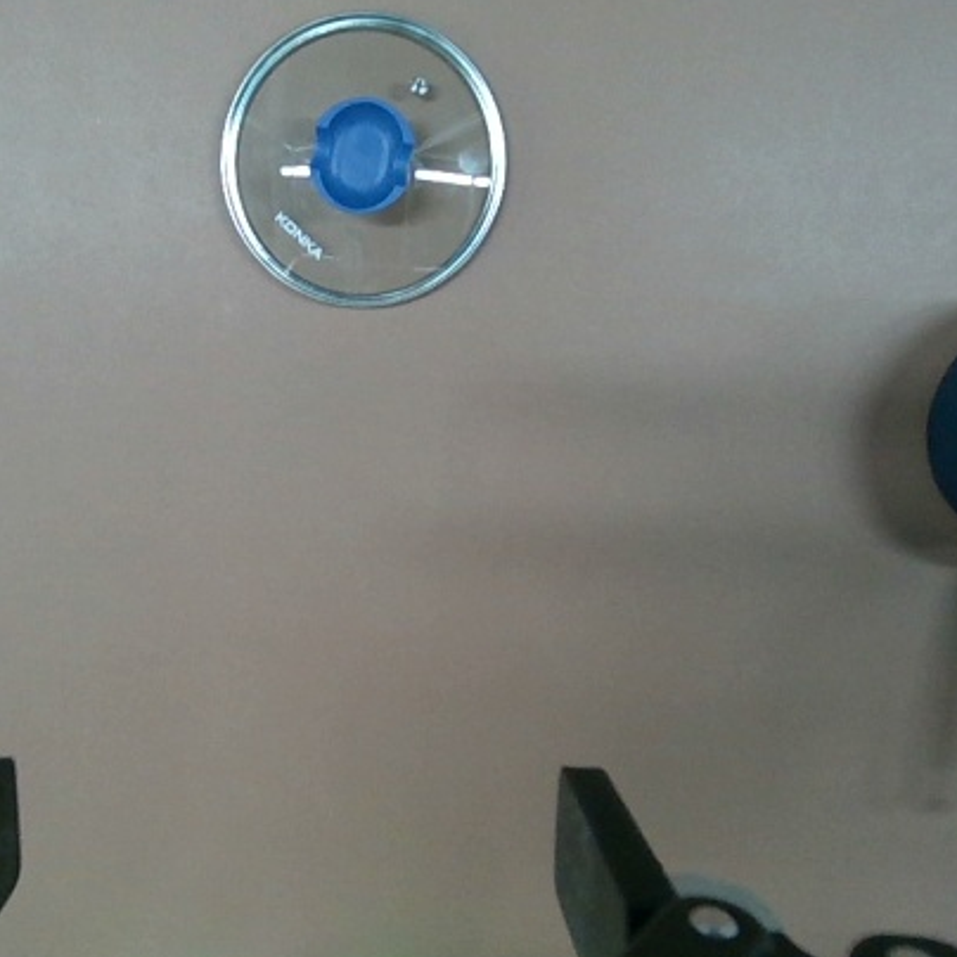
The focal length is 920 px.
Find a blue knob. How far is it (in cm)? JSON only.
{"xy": [363, 164], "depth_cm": 50.7}
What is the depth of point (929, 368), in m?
0.581
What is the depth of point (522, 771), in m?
0.640
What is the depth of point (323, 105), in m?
0.554
